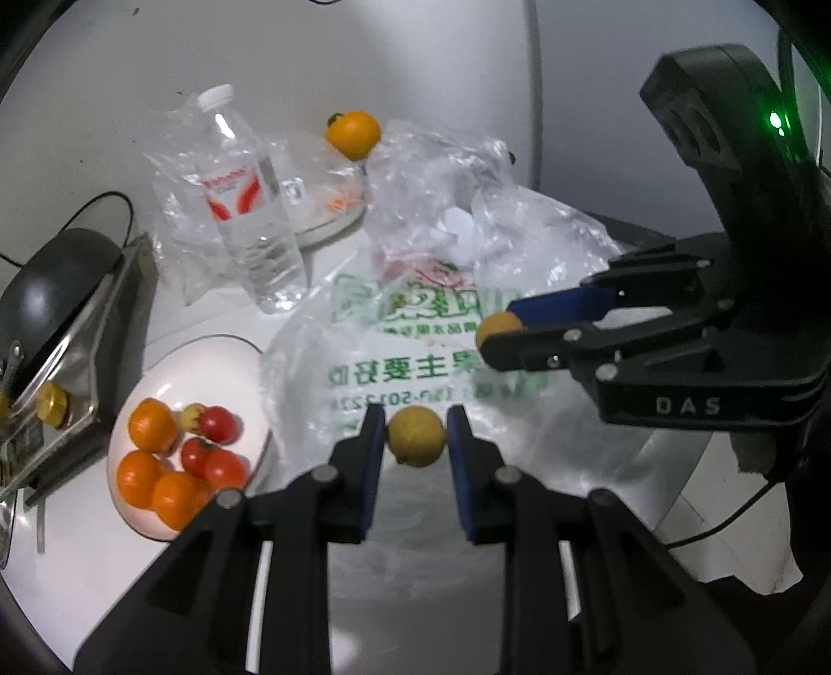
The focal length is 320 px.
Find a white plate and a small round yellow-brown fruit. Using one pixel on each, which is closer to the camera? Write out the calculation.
White plate: at (214, 368), depth ≈ 23.2 cm
Small round yellow-brown fruit: at (416, 436), depth ≈ 11.6 cm
Depths: 11.6 < 23.2
Closer to the camera: small round yellow-brown fruit
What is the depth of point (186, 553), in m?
0.043
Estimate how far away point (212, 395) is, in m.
0.223
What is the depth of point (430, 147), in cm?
25.5
